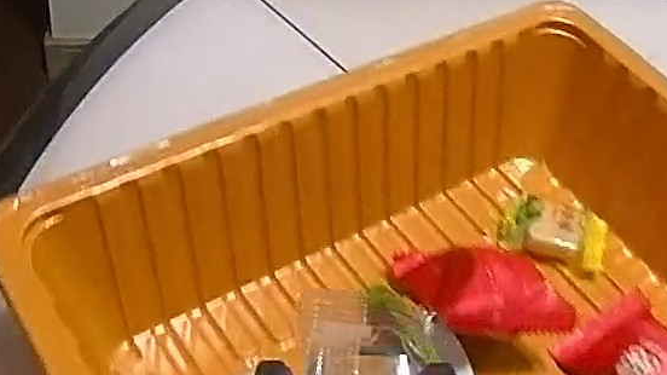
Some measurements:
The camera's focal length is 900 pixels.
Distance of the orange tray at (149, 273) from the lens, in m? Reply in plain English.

Looking through the camera, the orange tray at (149, 273) is about 0.317 m away.

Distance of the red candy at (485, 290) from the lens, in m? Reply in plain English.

Looking through the camera, the red candy at (485, 290) is about 0.312 m away.

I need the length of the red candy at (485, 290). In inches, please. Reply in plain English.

End to end, the red candy at (485, 290) spans about 2.3 in.

